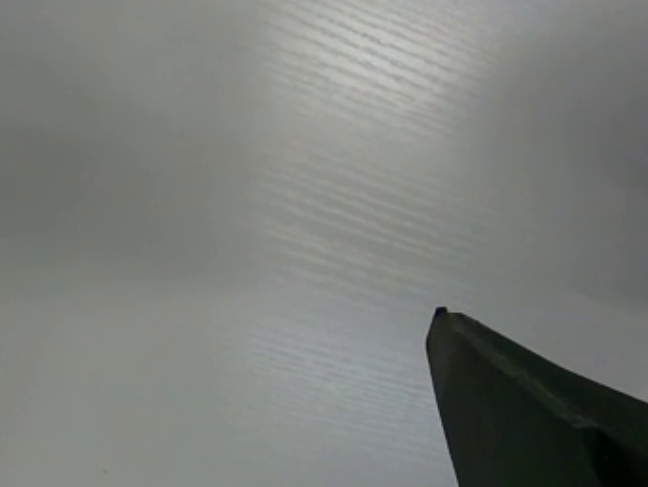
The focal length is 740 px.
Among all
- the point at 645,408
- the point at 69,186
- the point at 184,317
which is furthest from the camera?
the point at 184,317

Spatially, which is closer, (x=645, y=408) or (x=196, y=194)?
(x=645, y=408)

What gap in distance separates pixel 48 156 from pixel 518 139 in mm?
166

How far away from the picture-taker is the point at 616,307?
305 millimetres

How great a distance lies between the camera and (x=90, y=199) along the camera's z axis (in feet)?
0.83

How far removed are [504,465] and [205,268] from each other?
17.5 centimetres

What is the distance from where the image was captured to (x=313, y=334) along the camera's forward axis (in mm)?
285

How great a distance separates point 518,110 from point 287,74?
84 millimetres

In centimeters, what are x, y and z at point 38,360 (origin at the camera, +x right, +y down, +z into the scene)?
(-10.7, 4.4, 26.8)

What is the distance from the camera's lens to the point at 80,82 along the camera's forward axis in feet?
0.79

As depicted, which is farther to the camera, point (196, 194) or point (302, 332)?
point (302, 332)

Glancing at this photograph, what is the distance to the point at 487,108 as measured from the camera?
269 millimetres

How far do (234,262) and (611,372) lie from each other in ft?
0.53

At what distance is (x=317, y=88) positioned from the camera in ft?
0.84

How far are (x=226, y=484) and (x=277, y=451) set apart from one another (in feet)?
0.08

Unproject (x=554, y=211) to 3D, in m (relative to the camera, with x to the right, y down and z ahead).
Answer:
(0.085, -0.012, 0.287)

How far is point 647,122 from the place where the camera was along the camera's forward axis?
11.11 inches

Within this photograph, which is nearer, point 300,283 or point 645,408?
point 645,408

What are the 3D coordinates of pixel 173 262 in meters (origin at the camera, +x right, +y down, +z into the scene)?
(-0.055, 0.007, 0.265)

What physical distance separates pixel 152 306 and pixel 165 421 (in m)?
0.05

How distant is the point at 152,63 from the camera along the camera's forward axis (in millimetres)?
242

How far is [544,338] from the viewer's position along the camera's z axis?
304 millimetres

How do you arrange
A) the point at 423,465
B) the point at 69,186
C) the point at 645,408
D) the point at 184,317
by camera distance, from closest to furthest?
the point at 645,408 → the point at 69,186 → the point at 184,317 → the point at 423,465
